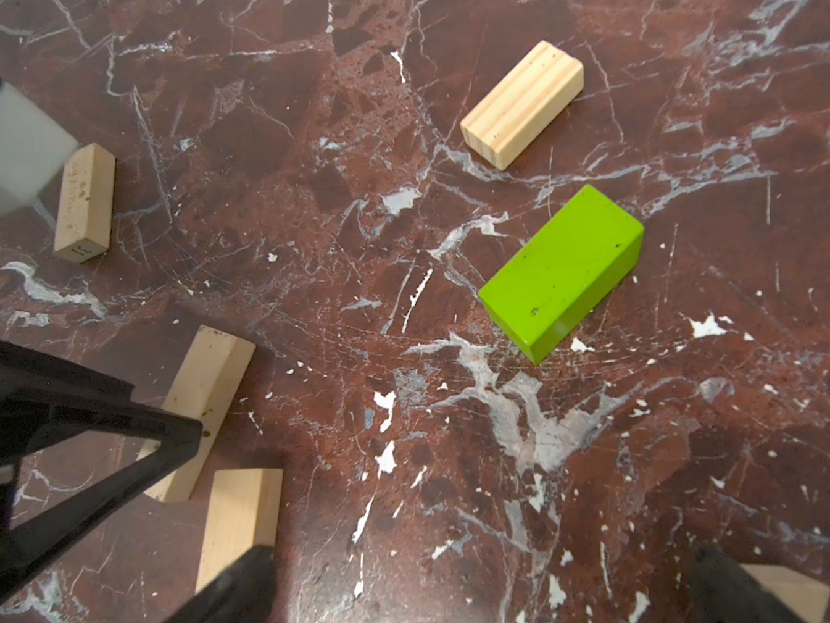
Range to the grooved tan block at 540,86? A rough figure will do. -> 21 cm
Okay, and how long is the grooved tan block at 540,86? A rough figure will do. -> 6 cm
Find the distance between the green bar and the camera. A rough figure will do. -> 16 cm
distance from the grooved tan block at 540,86 to the green bar at 581,254? A rough figure will do. -> 10 cm
What's the grooved tan block at 540,86's width? A rough figure will do. -> 3 cm
